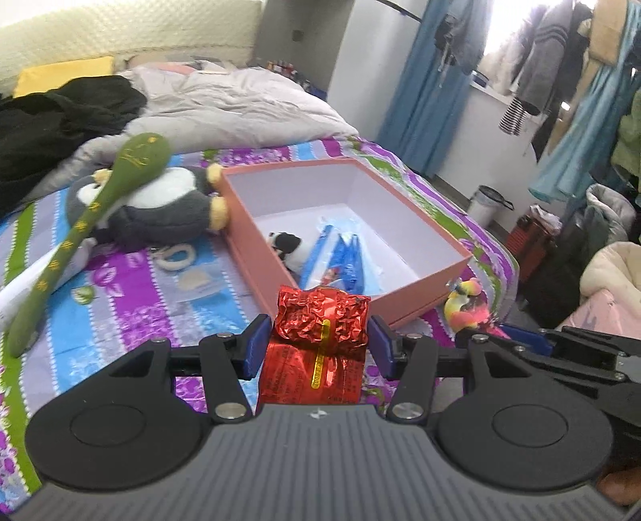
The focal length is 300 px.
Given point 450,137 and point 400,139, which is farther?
point 400,139

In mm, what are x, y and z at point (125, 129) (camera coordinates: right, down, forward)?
(-476, -301, 576)

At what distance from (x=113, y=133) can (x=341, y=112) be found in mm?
1860

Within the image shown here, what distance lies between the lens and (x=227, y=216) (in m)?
0.467

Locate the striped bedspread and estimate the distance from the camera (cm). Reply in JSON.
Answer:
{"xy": [120, 305], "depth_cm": 36.7}

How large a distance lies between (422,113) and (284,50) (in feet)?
3.912

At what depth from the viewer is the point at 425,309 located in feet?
1.566

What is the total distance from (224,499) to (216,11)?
217.0 cm

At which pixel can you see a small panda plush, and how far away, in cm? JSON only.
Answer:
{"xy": [287, 245], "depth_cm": 43.7}

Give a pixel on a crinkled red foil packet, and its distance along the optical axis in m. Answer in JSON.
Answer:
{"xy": [321, 321], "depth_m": 0.148}

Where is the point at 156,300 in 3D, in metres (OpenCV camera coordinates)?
(-0.242, 0.071, 0.394)

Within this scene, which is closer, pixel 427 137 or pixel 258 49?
pixel 258 49

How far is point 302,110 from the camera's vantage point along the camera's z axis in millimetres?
1071

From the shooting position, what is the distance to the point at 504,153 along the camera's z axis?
1890 mm

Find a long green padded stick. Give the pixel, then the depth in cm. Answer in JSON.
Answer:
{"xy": [88, 225], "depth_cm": 35.5}

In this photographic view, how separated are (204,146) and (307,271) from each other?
493mm

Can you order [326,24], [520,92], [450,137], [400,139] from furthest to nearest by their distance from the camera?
1. [400,139]
2. [450,137]
3. [326,24]
4. [520,92]

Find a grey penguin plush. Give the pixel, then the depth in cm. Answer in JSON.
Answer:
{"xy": [160, 209], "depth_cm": 42.2}

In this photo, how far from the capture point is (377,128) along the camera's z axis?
2.481 m

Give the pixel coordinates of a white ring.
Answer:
[174,255]

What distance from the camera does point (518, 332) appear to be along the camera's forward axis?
0.168 meters

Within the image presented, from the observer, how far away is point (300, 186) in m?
0.611

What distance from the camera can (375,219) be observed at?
0.636 meters
